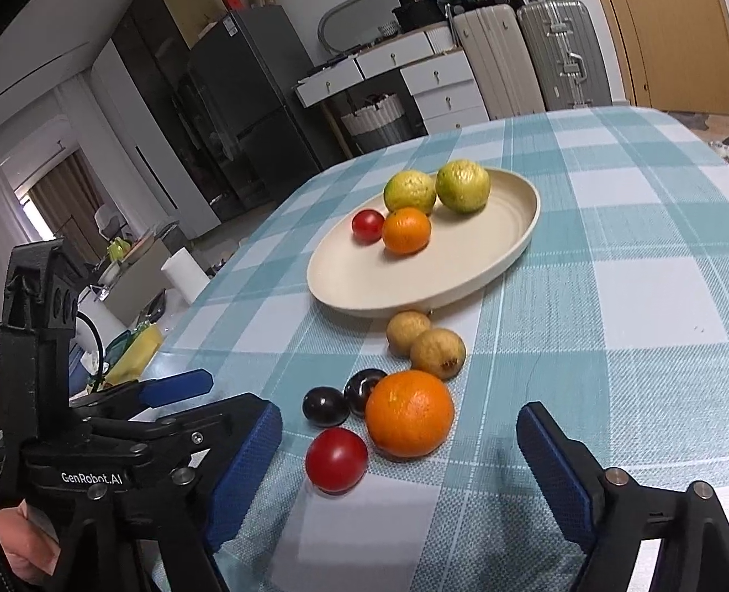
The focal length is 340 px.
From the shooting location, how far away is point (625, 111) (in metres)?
0.34

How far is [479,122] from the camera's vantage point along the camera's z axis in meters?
1.50

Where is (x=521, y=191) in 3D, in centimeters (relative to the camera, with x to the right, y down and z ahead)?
(12.5, -8.7, 24.7)

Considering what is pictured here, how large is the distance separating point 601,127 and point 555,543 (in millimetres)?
472

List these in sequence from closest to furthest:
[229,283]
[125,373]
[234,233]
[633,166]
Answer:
[633,166], [229,283], [125,373], [234,233]

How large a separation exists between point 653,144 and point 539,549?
411 mm

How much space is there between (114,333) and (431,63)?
169.9cm

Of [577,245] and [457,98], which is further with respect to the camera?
[457,98]

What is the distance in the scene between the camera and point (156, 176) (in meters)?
2.66

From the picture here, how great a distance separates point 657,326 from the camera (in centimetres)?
12.7

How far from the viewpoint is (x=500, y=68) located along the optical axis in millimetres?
1236

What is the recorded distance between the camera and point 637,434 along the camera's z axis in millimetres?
99

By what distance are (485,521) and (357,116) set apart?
190.3cm

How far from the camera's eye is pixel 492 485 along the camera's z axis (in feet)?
0.39

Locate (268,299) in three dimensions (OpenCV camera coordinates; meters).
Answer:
(-0.101, 0.002, 0.348)

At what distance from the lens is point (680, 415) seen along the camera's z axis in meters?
0.09

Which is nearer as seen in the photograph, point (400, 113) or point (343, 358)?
point (343, 358)

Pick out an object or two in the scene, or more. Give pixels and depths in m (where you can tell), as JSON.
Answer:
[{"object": "cream plate", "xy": [516, 246]}, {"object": "table", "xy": [659, 296], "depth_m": 0.138}, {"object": "red tomato", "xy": [368, 225], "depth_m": 0.308}]
